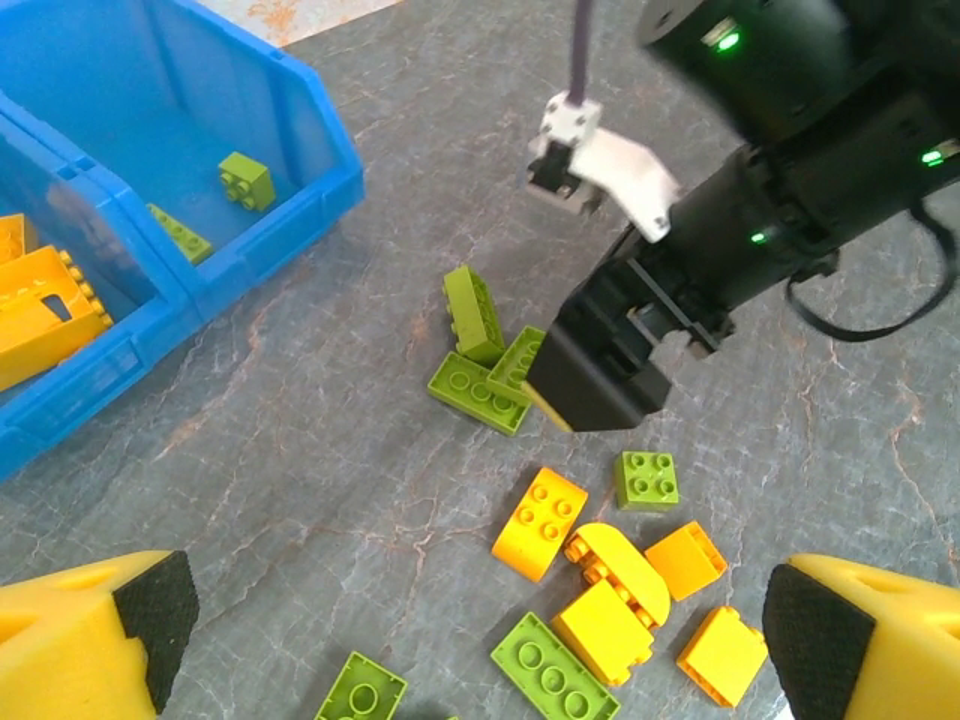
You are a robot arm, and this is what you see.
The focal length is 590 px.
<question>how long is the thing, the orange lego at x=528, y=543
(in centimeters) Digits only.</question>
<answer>5.9</answer>
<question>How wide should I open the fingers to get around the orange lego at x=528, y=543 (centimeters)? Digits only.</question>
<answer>3.1</answer>
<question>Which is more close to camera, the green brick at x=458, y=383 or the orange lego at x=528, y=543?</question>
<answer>orange lego</answer>
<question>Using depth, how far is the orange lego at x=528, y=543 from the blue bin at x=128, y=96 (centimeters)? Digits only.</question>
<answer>47.2</answer>
